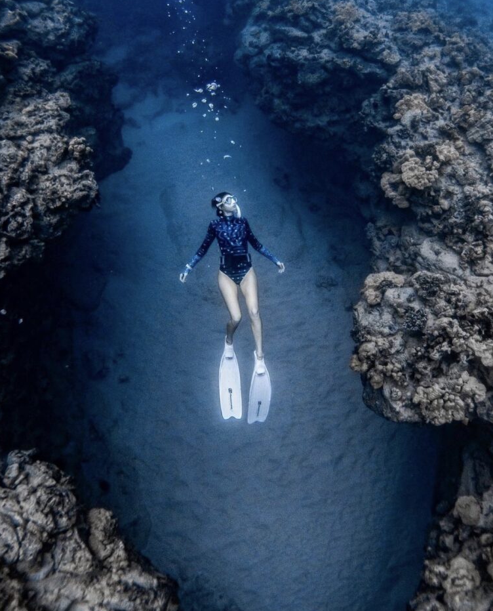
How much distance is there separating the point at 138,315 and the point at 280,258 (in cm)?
375

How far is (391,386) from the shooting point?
4.78 m

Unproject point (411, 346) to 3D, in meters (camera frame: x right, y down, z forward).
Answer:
(2.21, 0.55, 4.94)

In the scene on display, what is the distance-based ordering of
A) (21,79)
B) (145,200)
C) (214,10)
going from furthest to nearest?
1. (214,10)
2. (145,200)
3. (21,79)

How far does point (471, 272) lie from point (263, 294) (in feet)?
15.0

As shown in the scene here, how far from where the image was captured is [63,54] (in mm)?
9023

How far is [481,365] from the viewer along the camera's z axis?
4502 mm

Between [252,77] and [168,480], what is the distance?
34.7 feet

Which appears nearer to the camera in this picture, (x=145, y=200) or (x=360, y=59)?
(x=360, y=59)

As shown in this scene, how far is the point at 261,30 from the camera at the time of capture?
33.3ft

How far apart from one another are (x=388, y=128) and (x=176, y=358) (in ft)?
20.8

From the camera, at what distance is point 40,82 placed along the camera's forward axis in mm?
7415

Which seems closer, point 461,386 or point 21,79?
point 461,386

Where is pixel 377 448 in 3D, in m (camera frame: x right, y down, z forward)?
(2.52, 2.76, 7.10)

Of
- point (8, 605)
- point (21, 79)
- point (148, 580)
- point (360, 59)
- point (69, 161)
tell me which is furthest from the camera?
point (360, 59)

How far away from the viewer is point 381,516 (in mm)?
6604

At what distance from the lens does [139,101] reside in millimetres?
13532

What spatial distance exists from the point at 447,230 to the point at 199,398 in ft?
17.9

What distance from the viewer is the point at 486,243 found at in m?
5.36

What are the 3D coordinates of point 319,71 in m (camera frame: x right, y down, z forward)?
(1.72, -5.49, 8.72)

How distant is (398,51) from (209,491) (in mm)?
10492

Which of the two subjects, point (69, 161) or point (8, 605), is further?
point (69, 161)

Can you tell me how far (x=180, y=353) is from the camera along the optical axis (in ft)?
26.7
